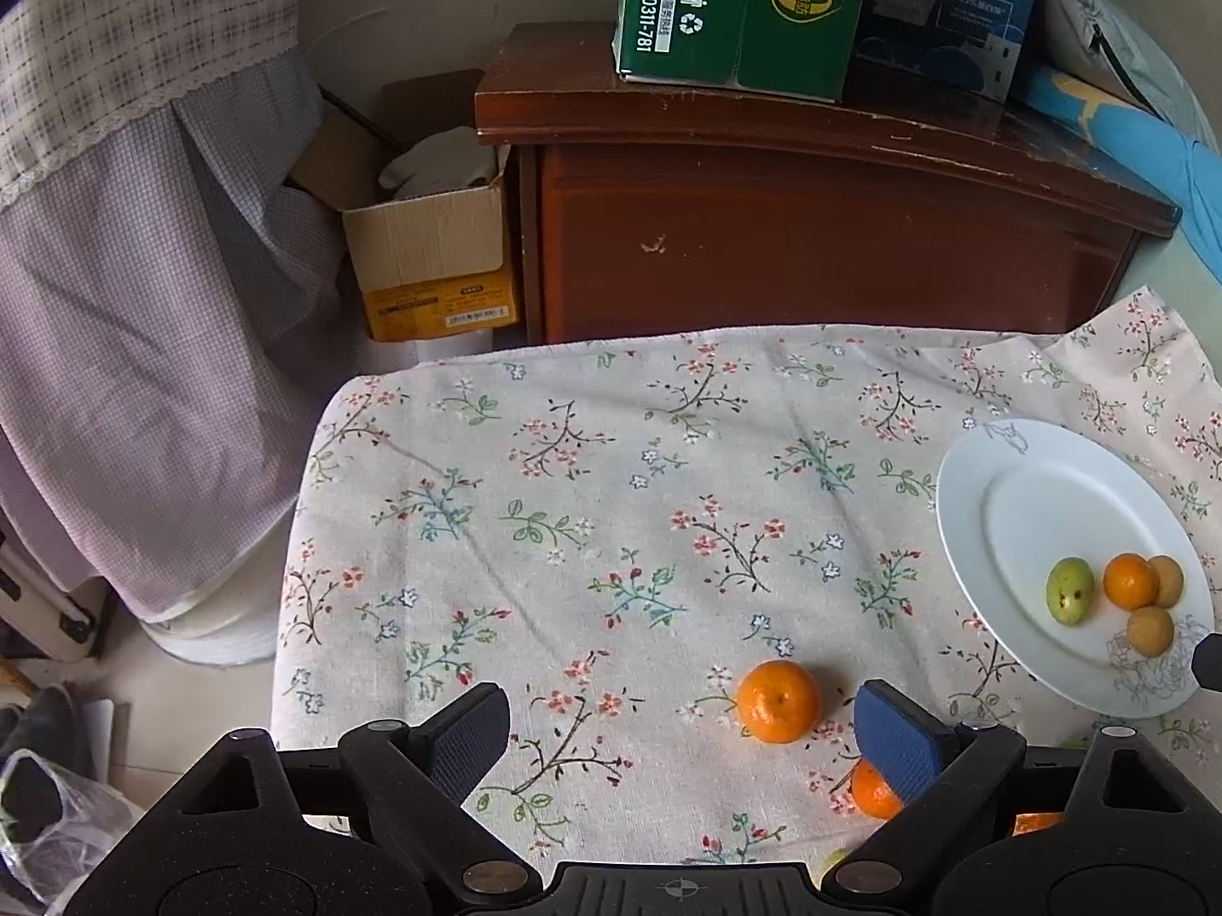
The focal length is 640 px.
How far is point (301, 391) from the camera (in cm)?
44.7
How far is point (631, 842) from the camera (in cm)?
21.7
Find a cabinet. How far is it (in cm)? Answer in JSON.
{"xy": [811, 231], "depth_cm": 34.7}
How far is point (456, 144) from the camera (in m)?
0.516
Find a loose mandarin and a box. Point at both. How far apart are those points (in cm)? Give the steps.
Loose mandarin: pixel (778, 700), depth: about 23.5 cm
Box: pixel (742, 16), depth: about 22.9 cm
Gap in the image plane: about 31.2 cm
Depth gap = 23.5 - 22.9 = 0.6 cm
Distance = sqrt(gap in the image plane^2 + depth gap^2) = sqrt(31.2^2 + 0.6^2) = 31.2 cm
